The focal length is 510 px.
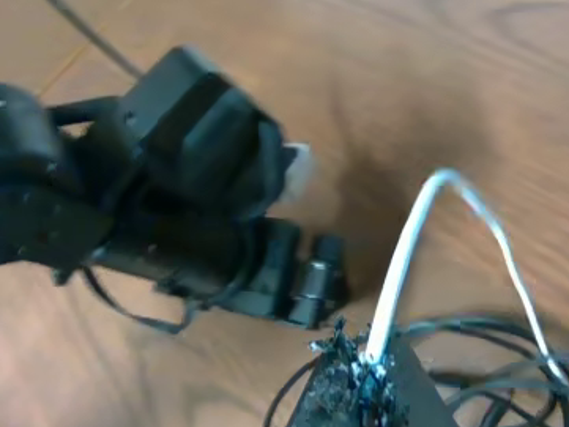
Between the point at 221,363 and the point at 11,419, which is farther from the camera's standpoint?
the point at 11,419

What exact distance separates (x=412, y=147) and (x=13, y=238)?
0.338 meters

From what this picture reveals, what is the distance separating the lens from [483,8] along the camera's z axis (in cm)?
49.9

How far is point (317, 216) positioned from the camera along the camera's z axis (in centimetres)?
47.8

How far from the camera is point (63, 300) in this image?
1.943ft

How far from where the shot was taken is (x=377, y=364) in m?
0.081

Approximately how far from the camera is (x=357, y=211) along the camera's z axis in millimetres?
460

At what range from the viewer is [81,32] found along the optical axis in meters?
0.841

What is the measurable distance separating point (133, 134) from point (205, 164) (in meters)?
0.036

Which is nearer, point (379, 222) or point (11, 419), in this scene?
point (379, 222)

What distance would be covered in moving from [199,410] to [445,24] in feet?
1.442

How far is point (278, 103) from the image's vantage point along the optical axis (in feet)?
1.894

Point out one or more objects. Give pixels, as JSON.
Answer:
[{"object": "white cable", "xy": [404, 254]}]

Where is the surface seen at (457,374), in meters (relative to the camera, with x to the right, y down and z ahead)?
(0.124, 0.114, 0.355)

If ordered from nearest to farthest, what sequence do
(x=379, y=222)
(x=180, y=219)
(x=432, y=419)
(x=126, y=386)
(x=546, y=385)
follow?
(x=432, y=419) → (x=180, y=219) → (x=546, y=385) → (x=379, y=222) → (x=126, y=386)

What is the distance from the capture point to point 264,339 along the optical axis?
447 mm

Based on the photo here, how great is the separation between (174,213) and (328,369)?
219 millimetres

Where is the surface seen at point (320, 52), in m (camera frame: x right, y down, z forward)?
(0.043, -0.186, 0.583)
